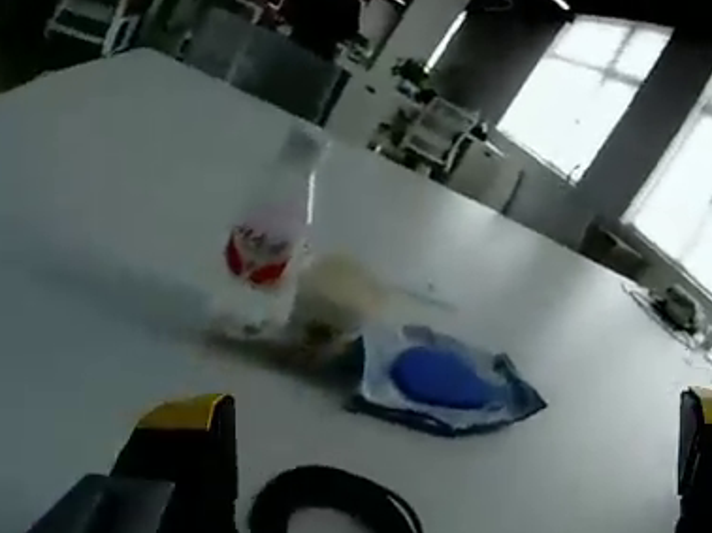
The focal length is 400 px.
Q1. how far away is the spot at pixel x=251, y=115 from the camera in this shot
A1. Approximately 0.79 m

Q2. Give me the depth of the small pale cup @ x=339, y=304.
A2. Approximately 0.29 m

Q3. Quick one: depth of the spot at pixel x=564, y=55?
A3. Approximately 3.46 m

Q4. I'd like to know which is nearer the camera: the spot at pixel x=464, y=422 or the red label @ x=268, y=251.
A4. The red label @ x=268, y=251

Q5. Estimate how far from the lens the spot at pixel x=635, y=142 is.
A5. Approximately 2.38 m

Q6. Which has the lower depth value, the spot at pixel x=695, y=183 or the spot at pixel x=494, y=17?
A6. The spot at pixel x=695, y=183

Q7. If I'm looking through this camera, how far away is the spot at pixel x=522, y=66?
A7. Approximately 4.08 m

